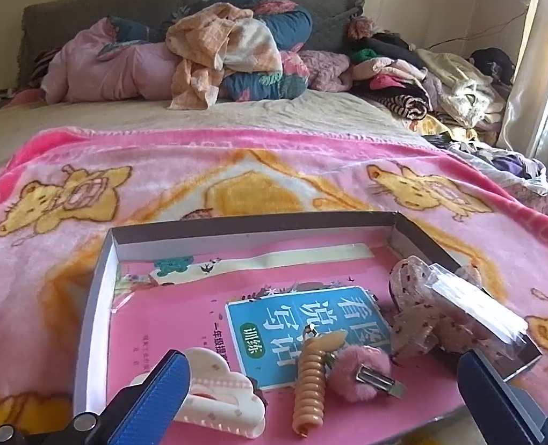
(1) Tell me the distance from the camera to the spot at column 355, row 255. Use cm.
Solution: 33.0 centimeters.
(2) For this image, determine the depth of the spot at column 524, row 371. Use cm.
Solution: 16.4 centimeters.
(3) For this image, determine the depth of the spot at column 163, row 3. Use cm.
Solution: 154.3 centimeters.
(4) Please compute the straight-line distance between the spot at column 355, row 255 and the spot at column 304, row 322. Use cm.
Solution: 11.7 centimeters.
